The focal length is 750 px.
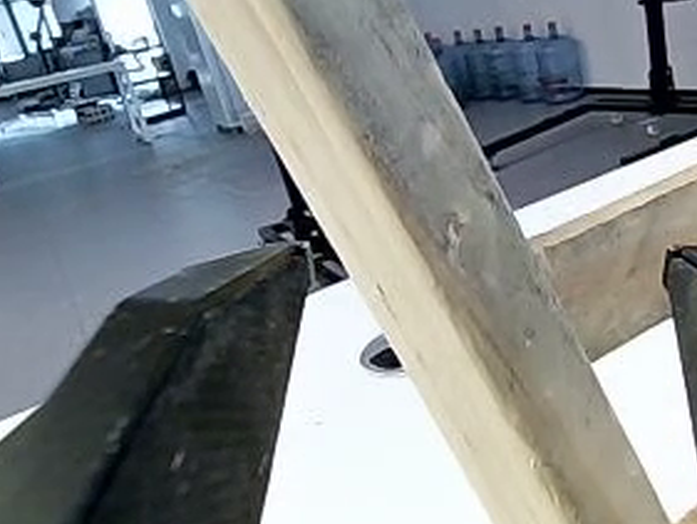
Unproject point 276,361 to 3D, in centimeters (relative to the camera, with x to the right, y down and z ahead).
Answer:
(-0.8, 1.1, 9.2)

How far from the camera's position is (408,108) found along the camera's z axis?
0.344ft

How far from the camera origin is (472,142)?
10.9cm

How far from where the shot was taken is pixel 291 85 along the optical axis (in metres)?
0.105

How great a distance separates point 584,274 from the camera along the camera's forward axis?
13.4 centimetres

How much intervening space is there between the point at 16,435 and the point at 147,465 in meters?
0.010

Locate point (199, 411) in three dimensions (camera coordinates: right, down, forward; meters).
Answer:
(-0.013, 0.013, 0.073)

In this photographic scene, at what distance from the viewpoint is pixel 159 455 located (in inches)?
2.65

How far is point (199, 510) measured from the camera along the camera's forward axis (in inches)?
2.88

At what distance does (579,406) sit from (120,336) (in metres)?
0.073

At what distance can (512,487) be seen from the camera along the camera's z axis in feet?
0.412

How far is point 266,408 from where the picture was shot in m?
0.089

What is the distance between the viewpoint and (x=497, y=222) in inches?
4.35

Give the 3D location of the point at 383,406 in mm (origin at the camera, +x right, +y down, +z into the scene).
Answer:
(18, 68, 369)
